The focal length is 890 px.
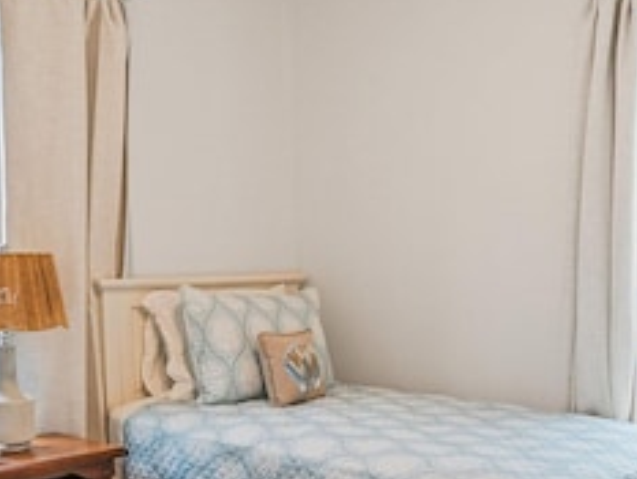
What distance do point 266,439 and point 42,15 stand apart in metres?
1.65

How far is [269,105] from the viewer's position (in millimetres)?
4074

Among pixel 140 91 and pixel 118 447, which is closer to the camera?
pixel 118 447

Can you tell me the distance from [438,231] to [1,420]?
69.3 inches

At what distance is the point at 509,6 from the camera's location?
3382mm

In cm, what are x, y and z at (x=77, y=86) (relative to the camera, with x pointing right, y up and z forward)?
(-84, 54, 327)

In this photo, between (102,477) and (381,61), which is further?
(381,61)

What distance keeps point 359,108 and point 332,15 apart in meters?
0.46

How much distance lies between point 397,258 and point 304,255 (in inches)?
21.7

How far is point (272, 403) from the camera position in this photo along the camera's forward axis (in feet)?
10.6

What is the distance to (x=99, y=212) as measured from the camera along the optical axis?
336cm

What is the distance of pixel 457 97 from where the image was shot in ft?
11.7

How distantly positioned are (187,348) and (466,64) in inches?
61.0

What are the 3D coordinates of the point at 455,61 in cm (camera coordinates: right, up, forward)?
(56, 72, 356)

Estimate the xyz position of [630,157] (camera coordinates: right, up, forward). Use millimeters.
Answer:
(1086, 285, 2988)

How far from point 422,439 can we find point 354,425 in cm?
28

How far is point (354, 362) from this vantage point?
392 centimetres

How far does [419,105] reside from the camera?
3.68 m

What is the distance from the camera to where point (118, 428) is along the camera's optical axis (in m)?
3.14

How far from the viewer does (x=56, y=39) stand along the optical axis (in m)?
3.22
